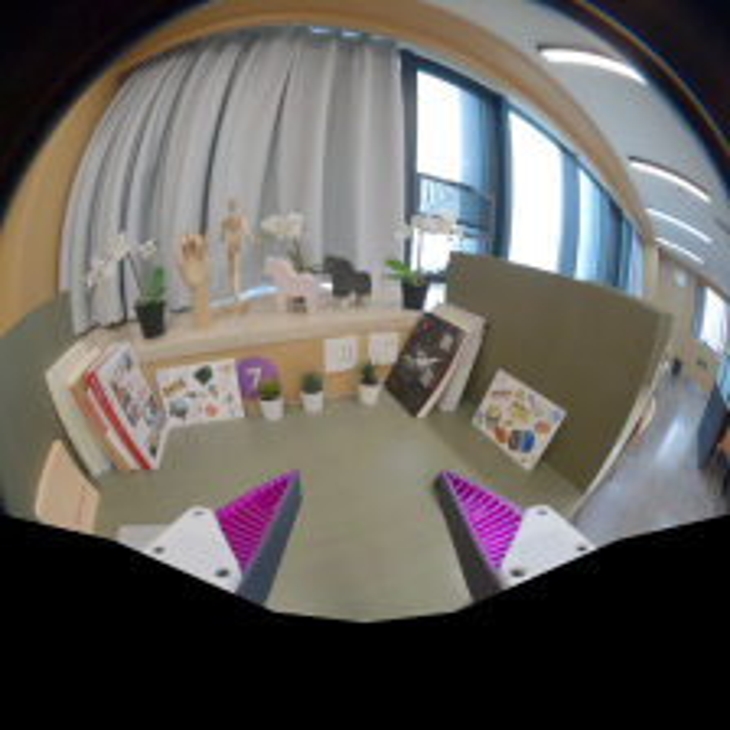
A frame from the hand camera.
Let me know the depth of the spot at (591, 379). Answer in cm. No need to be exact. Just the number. 40
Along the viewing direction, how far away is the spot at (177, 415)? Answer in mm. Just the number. 579
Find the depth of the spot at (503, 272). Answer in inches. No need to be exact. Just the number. 22
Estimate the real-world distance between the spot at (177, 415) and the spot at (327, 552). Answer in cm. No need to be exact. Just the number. 49
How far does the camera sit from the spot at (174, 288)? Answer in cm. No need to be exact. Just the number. 73
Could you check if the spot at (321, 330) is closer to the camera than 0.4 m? No
